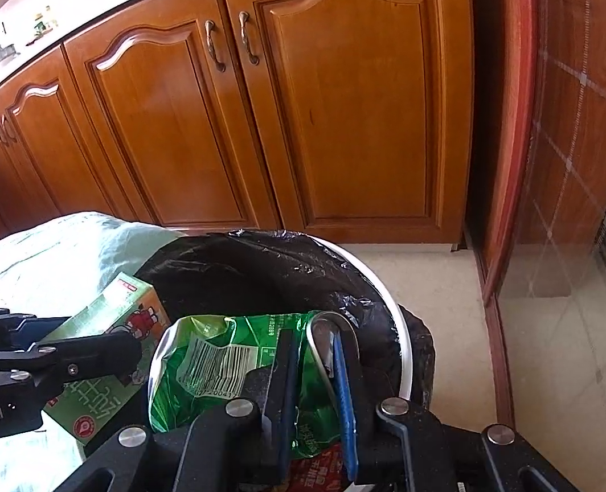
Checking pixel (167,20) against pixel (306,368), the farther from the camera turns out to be pixel (167,20).
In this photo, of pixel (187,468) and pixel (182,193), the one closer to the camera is pixel (187,468).
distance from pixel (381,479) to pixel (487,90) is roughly 74.1 cm
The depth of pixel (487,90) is 59.7 cm.
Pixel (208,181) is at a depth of 84.1 cm.
